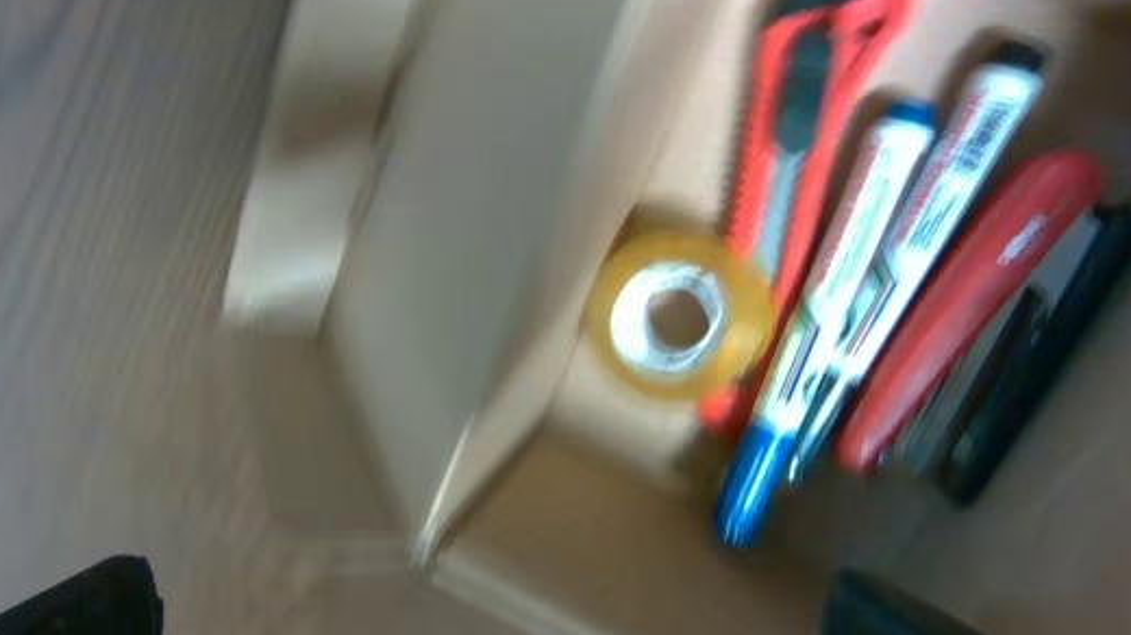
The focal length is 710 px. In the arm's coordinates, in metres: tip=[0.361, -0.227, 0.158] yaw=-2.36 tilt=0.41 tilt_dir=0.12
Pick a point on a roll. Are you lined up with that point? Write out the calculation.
Roll: pixel (679, 314)
Where the gripper would land: (625, 365)
Error right in the image ≈ 0.016 m
Error up in the image ≈ 0.016 m
Image right, in the arm's axes = (cos(yaw), sin(yaw)) = (cos(-2.36), sin(-2.36)) = (-0.710, -0.704)
Image up, in the arm's axes = (-sin(yaw), cos(yaw)) = (0.704, -0.710)
Move = error right × image right + error up × image up = 0.016 × (-0.710, -0.704) + 0.016 × (0.704, -0.710) = (0.000, -0.023) m
Target = tip + move = (0.361, -0.227) + (0.000, -0.023) = (0.361, -0.250) m
Distance to move = √(0.000² + (-0.023)²) = 0.023 m
Lined up (within 0.02 m)? 0.023 ≥ 0.02, so no
